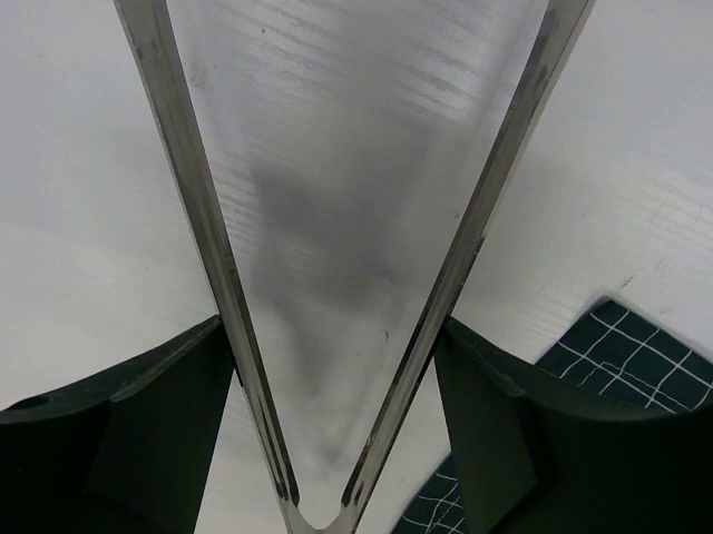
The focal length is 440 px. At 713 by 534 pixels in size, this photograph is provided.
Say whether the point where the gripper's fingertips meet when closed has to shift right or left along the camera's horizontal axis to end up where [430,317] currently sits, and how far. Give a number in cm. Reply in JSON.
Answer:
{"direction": "right", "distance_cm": 3.5}

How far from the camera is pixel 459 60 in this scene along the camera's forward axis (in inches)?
4.98

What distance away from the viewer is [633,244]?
14.9 centimetres

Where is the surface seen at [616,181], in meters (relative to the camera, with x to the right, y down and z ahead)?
(0.086, -0.030, 0.140)

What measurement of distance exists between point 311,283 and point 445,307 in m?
0.051

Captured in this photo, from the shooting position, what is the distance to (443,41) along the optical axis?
124 mm

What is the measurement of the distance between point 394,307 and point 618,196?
8.4cm

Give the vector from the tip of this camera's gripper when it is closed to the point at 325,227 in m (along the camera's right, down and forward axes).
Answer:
(-0.004, -0.033, 0.001)

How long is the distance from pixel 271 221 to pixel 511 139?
0.083 m

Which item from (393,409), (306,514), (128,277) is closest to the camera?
(128,277)

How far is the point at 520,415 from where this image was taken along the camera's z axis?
0.073 meters

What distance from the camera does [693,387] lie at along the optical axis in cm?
16.7

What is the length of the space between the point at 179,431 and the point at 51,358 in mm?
117

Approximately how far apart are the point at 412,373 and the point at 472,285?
0.045m

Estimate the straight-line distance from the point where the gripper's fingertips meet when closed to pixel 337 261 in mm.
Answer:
22

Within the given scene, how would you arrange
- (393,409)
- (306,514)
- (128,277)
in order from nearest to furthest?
(128,277), (393,409), (306,514)

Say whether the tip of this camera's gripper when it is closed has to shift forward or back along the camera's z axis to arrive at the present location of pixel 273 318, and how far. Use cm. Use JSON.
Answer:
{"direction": "forward", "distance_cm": 1.9}

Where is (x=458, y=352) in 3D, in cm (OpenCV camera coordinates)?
(2.8, 2.1, 11.6)

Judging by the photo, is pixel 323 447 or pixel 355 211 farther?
pixel 323 447

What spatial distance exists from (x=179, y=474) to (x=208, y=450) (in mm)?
21

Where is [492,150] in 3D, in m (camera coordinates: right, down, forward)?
(0.045, -0.039, 0.137)

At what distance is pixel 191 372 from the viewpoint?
11.0cm

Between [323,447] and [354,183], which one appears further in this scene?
[323,447]

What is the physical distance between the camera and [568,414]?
0.062m

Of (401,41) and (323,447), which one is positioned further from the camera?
(323,447)

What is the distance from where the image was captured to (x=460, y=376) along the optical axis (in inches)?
4.47

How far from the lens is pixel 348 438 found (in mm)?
195
